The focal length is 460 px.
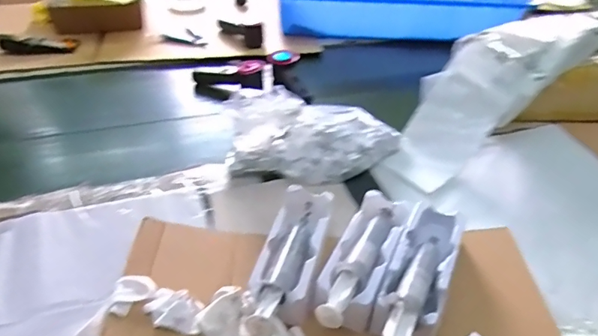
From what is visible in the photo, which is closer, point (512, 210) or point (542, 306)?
point (542, 306)

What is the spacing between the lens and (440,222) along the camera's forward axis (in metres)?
0.623

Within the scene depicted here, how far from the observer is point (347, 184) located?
75.7cm

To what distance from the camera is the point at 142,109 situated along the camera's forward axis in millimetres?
955

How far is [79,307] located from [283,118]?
388 mm

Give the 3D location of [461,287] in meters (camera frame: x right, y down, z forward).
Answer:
(0.205, 0.151, 0.575)

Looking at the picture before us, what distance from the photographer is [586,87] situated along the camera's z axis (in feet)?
2.839

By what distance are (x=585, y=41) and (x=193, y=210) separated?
0.772 m

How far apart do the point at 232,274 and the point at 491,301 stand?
12.82 inches

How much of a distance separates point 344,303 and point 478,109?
44.3 centimetres

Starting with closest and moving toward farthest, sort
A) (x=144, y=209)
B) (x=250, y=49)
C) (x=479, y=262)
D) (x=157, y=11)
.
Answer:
1. (x=479, y=262)
2. (x=144, y=209)
3. (x=250, y=49)
4. (x=157, y=11)

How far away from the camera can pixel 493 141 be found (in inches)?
33.13

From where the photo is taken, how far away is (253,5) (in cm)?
134.1

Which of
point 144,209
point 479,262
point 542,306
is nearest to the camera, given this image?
point 542,306

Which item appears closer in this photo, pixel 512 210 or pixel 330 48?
pixel 512 210

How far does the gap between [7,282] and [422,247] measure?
0.512 metres

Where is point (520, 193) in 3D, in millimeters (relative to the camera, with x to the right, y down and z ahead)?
(366, 43, 754)

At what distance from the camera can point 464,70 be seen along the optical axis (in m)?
0.783

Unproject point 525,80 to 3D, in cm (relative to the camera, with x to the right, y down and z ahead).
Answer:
(38.1, -14.7, 77.1)

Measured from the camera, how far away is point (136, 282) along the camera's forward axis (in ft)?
1.750

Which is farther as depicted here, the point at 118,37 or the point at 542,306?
the point at 118,37

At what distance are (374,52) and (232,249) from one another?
0.698 metres

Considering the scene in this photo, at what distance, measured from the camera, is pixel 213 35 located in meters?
1.186
